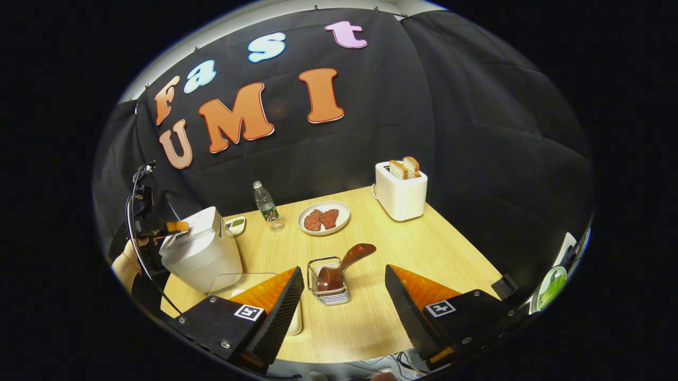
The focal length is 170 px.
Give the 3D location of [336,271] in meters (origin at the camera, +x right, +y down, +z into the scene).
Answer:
(-0.007, 0.170, 0.301)

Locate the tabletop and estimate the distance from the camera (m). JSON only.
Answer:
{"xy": [424, 249], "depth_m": 0.394}

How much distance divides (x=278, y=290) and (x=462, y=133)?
0.828m

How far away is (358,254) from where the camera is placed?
0.246 metres

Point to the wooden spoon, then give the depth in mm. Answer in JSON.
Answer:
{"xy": [346, 259], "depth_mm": 266}

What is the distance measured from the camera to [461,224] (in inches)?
26.45

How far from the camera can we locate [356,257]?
25.1cm

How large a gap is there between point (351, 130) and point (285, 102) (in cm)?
33.2

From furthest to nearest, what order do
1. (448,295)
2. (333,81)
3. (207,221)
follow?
(333,81) > (207,221) > (448,295)

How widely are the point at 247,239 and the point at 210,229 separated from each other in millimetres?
266

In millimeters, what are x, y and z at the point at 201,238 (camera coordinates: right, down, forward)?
(-359, 130, 314)

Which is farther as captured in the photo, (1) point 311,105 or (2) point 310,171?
(2) point 310,171

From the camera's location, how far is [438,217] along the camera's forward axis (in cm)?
49.5

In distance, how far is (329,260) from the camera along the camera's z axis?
16.49 inches

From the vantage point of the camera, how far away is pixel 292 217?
684mm

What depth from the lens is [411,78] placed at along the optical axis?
57.5 cm

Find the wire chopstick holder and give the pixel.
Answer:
[339, 298]

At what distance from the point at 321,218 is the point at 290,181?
29.5cm

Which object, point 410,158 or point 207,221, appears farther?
point 410,158

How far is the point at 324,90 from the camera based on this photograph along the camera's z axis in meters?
0.598
